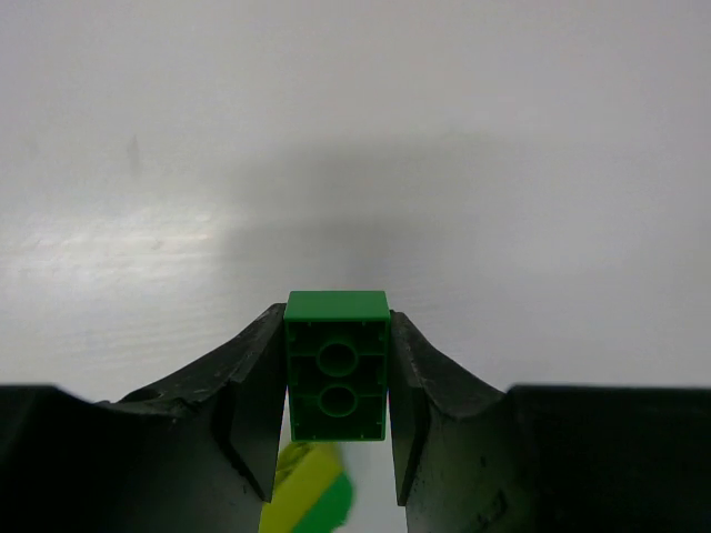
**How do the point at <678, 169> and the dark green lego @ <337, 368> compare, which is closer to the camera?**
The dark green lego @ <337, 368>, by the look of it.

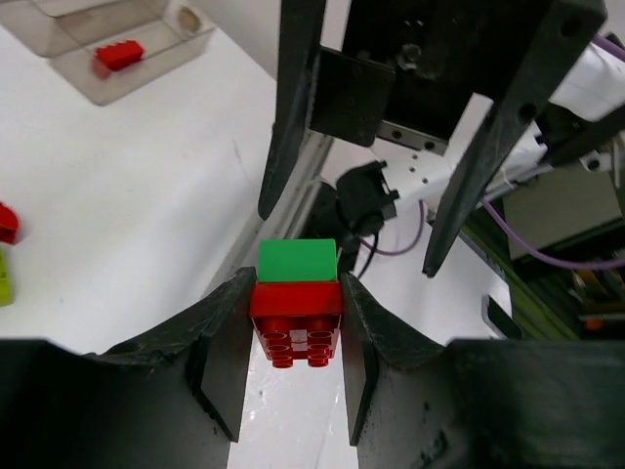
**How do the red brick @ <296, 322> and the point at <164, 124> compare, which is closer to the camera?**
The red brick @ <296, 322>, by the look of it.

